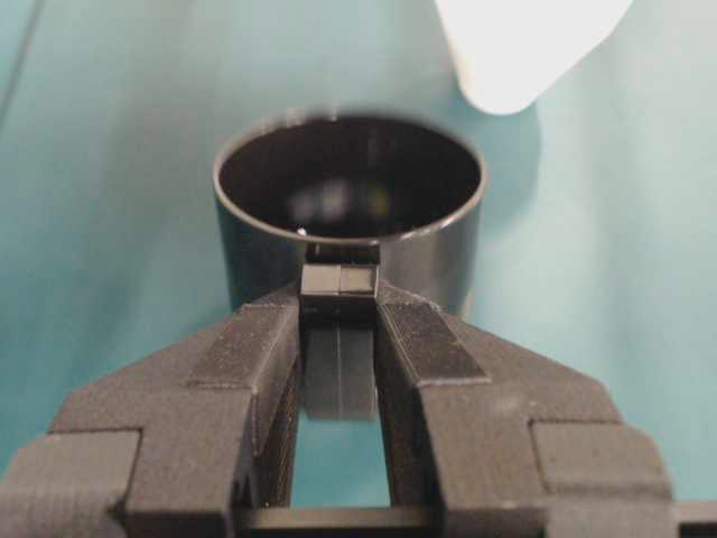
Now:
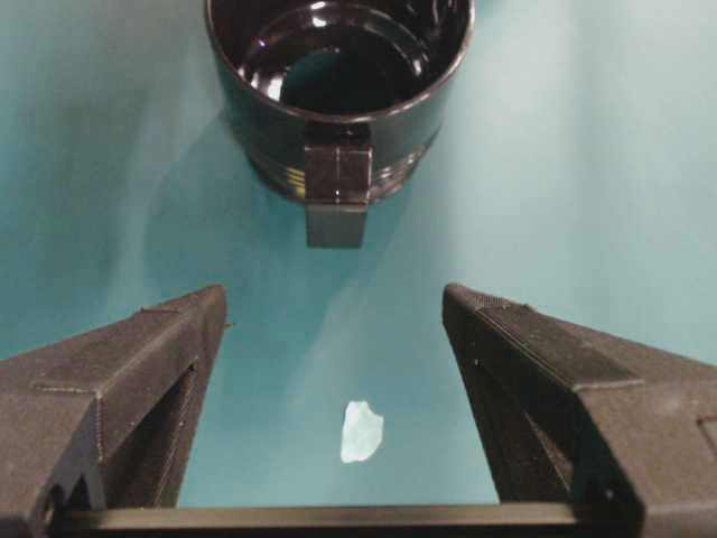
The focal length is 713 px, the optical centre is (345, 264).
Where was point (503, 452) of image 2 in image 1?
on the gripper
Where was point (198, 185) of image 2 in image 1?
hidden
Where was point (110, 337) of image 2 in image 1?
on the gripper
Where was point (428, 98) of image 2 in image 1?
moved
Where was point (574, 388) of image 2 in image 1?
on the gripper
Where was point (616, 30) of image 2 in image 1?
[649, 233]
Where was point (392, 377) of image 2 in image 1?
out of view
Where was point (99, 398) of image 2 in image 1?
on the gripper
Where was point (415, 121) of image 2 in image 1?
moved
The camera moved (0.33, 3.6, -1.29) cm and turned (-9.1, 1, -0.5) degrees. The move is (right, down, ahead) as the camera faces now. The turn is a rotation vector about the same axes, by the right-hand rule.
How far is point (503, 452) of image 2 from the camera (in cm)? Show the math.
Match in image 1: it moves with the camera, so can't triangulate
Depth ≈ 13.2 cm
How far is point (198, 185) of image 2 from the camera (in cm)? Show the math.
Match in image 1: hidden, so can't triangulate
Depth ≈ 23.2 cm
